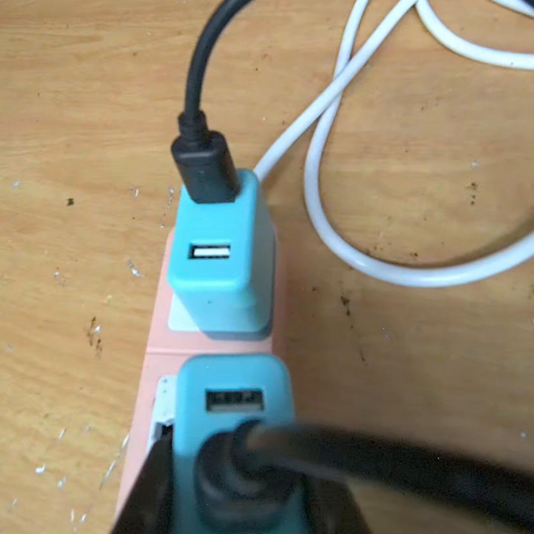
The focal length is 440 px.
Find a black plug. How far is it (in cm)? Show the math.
Position in the image: (200, 148)
Edges: (187, 113), (218, 202)
Span in the image = √((218 − 187)² + (202 − 113)²) = 94 px
True span ≈ 2.6 cm
Distance from the camera = focal length × true span / span in the image = 440 × 2.6 / 94 = 12.2 cm
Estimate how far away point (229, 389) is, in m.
0.085
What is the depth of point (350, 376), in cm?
17.1
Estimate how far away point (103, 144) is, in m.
0.277
